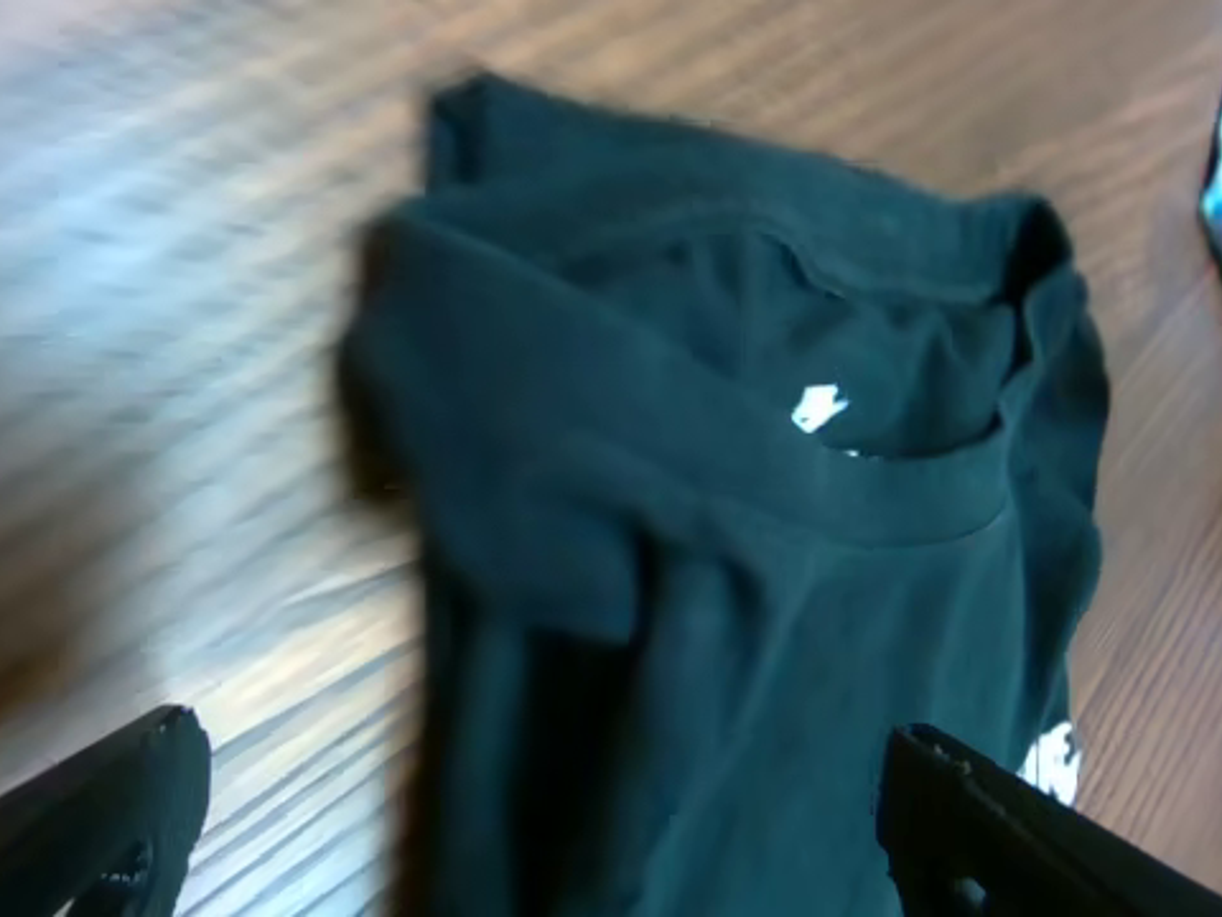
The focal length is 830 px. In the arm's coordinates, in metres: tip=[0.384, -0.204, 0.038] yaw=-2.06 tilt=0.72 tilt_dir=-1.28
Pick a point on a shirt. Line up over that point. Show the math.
Shirt: at (752, 510)
Going straight down, the gripper lands at: (381, 667)
Error right in the image ≈ 0.061 m
Error up in the image ≈ 0.026 m
Image right, in the arm's axes = (cos(yaw), sin(yaw)) = (cos(-2.06), sin(-2.06)) = (-0.470, -0.883)
Image up, in the arm's axes = (-sin(yaw), cos(yaw)) = (0.883, -0.470)
Move = error right × image right + error up × image up = 0.061 × (-0.470, -0.883) + 0.026 × (0.883, -0.470) = (-0.006, -0.066) m
Target = tip + move = (0.384, -0.204) + (-0.006, -0.066) = (0.378, -0.270) m
Distance to move = √((-0.006)² + (-0.066)²) = 0.066 m
Already lined up (within 0.02 m)? 0.066 ≥ 0.02, so no
